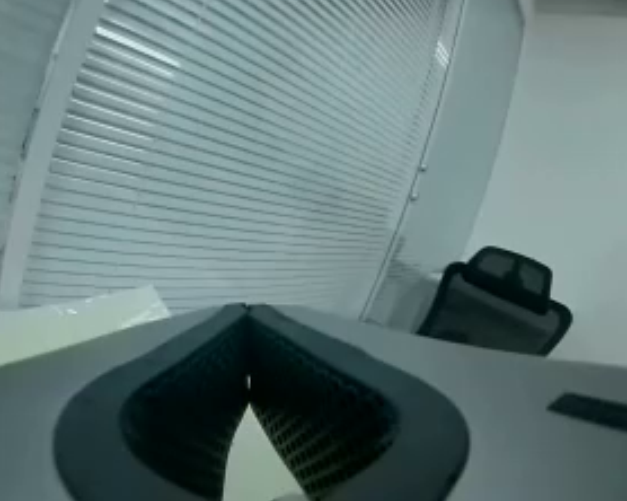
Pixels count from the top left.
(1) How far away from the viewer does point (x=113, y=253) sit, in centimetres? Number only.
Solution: 48.5
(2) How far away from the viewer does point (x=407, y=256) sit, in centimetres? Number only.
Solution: 131.6
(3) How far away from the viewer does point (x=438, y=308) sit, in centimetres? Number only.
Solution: 138.2
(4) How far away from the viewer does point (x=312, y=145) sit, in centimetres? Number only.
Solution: 70.3
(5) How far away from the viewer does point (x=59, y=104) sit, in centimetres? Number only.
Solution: 31.3
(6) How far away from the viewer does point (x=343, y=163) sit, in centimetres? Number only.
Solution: 81.2
